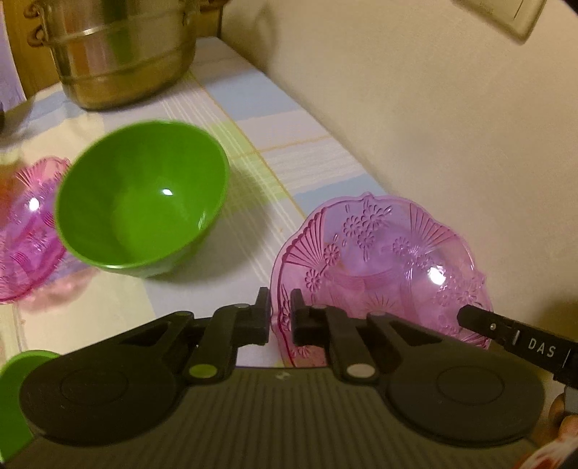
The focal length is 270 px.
Please tell me the depth of the point at column 198, row 233 as seen from the camera.
[A] 0.164 m
[B] 0.076 m
Answer:
[A]
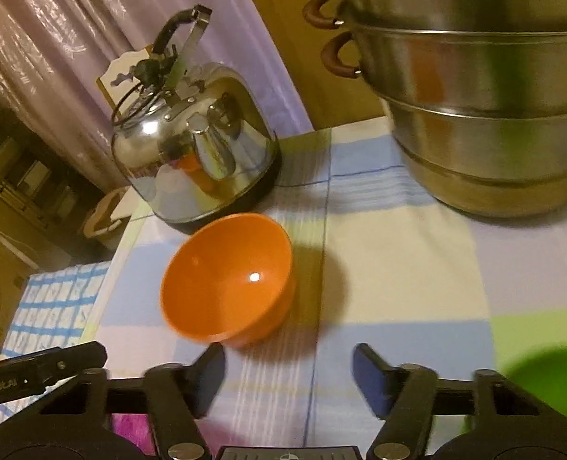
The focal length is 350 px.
Please tell me the depth of the point at column 474, row 230 as seen from the camera.
[A] 0.614 m
[B] 0.332 m
Answer:
[B]
